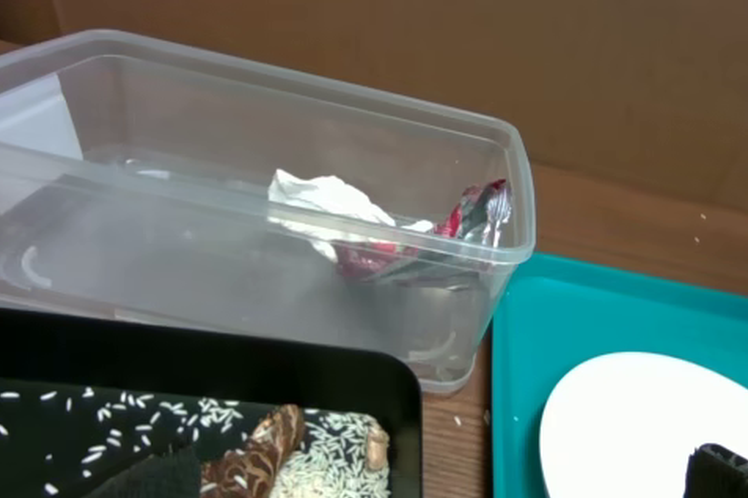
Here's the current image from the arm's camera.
The camera depth at the teal tray @ (580, 311) is 39 centimetres.
The arm's lateral step to align the jaws with the teal tray @ (580, 311) is 10 centimetres to the right.
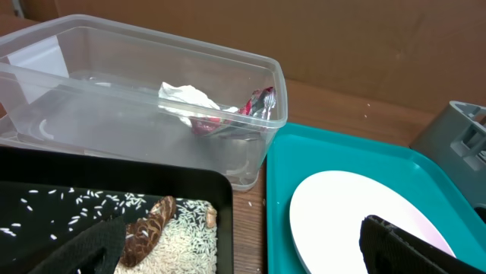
The camera depth at the black tray @ (33, 167) is 24 centimetres.
The arm's lateral step to align the jaws with the black tray @ (33, 167) is 21 centimetres to the left.
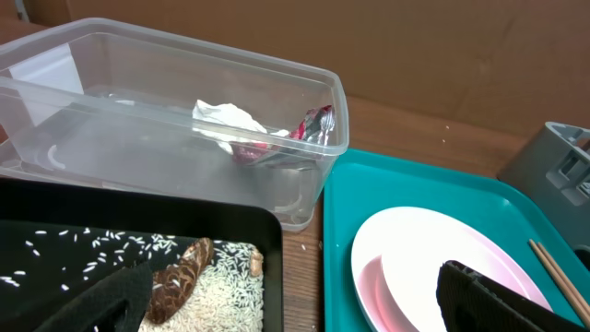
The camera depth at the rice @ (222, 308) is 23 centimetres.
The arm's lateral step to align the jaws with the wooden chopstick @ (568, 293) is 29 centimetres to the right.
